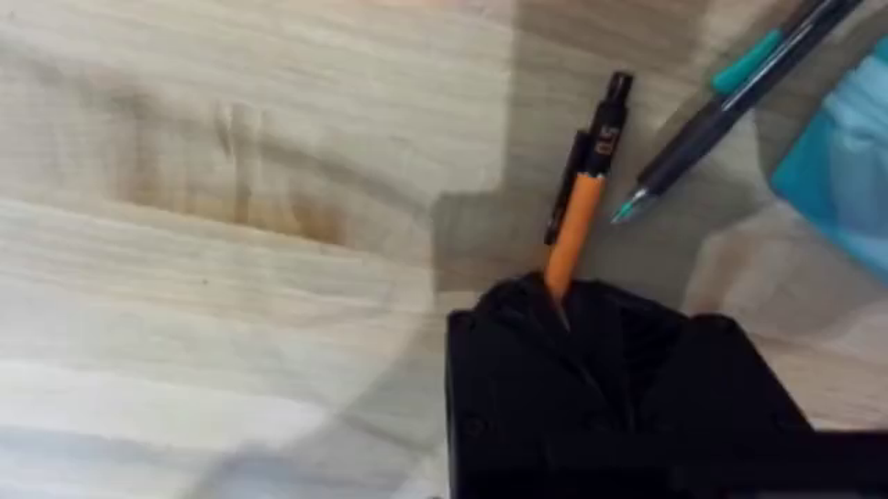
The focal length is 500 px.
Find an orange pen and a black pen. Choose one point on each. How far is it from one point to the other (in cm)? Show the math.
Orange pen: pixel (597, 143), depth ≈ 16.9 cm
Black pen: pixel (747, 81), depth ≈ 15.8 cm
Gap in the image plane ≈ 4.7 cm
Depth gap = 16.9 - 15.8 = 1.1 cm
Total distance = √(gap in the image plane² + depth gap²) = √(4.7² + 1.1²) = 4.8 cm
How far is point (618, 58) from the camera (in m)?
0.159
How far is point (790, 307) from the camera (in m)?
0.221
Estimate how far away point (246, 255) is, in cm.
19.2
